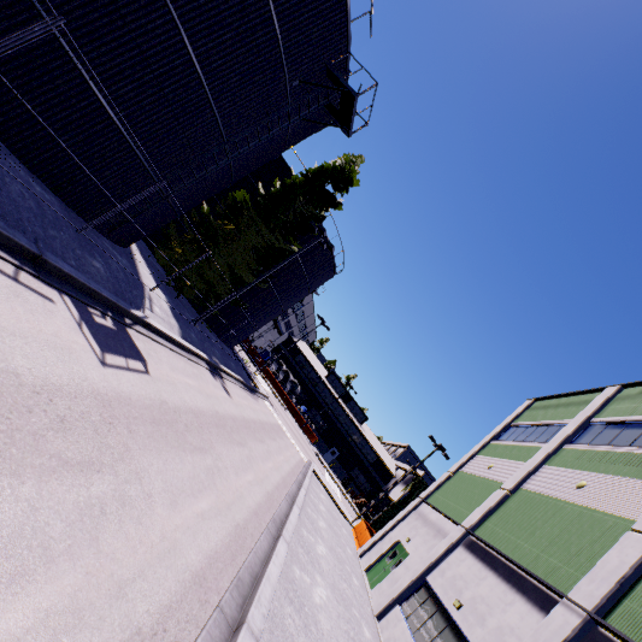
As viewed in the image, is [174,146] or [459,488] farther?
[459,488]

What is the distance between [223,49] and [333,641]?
682 inches

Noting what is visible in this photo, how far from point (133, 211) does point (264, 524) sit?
12259mm

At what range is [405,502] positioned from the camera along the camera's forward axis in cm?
5591

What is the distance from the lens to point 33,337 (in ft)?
19.4

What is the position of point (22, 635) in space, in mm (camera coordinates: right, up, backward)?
(-2304, -2408, -3124)

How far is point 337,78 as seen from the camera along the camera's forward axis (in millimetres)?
14743

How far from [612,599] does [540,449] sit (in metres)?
9.99

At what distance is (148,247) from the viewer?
27.5 meters

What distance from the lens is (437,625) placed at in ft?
44.0

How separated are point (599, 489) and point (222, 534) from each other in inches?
492

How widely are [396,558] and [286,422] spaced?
23.7m

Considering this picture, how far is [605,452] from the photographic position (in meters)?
14.9

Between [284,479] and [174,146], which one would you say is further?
[284,479]

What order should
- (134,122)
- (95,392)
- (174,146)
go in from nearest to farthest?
(95,392) → (134,122) → (174,146)

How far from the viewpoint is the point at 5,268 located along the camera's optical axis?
21.2 feet

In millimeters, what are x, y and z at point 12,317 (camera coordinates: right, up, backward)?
(-4611, 69, -5740)

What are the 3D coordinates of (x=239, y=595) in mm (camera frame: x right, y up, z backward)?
(-1368, -4536, -6716)

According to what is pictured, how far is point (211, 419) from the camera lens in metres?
12.9

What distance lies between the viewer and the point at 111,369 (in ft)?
26.0

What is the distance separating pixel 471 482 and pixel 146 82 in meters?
23.6

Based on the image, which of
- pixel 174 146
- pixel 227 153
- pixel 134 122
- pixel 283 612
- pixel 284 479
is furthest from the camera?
pixel 284 479

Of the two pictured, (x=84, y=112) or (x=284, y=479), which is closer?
(x=84, y=112)
